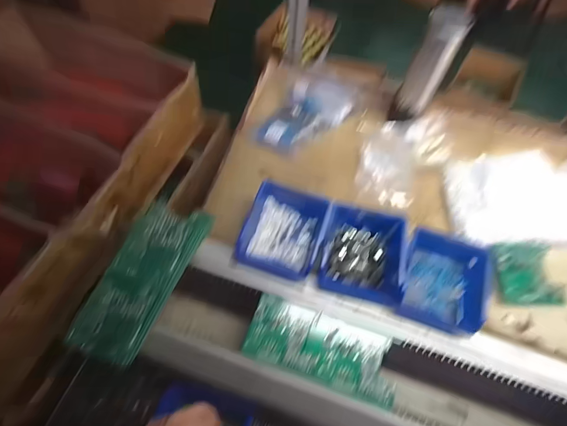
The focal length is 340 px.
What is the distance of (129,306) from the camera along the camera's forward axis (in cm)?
46.9

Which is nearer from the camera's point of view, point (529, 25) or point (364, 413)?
point (364, 413)

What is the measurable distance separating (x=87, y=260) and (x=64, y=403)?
19.4cm

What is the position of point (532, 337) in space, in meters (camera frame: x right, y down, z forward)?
(0.382, 0.191, 0.517)

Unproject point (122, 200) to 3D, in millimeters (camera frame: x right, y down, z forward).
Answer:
(-260, -20, 544)

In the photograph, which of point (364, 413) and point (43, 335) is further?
point (43, 335)

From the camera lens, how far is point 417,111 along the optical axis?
620 mm

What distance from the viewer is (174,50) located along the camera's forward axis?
4.190 feet

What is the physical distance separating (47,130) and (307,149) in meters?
0.502

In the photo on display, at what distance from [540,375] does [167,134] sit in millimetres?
690

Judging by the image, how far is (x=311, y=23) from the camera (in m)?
1.573

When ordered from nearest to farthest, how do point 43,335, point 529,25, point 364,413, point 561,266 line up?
point 364,413 → point 43,335 → point 561,266 → point 529,25

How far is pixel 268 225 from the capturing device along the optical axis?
22.36 inches

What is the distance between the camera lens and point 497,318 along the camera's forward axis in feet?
1.701

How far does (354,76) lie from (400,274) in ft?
4.617

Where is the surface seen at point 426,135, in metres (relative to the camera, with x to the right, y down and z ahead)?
(0.272, -0.146, 0.641)

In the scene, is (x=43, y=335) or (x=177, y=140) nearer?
(x=43, y=335)

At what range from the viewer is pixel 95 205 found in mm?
485

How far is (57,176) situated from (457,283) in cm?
79.0

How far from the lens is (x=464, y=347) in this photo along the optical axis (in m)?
0.489

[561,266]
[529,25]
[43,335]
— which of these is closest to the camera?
[43,335]

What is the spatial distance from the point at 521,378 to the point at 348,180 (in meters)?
0.410

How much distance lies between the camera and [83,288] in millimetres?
550
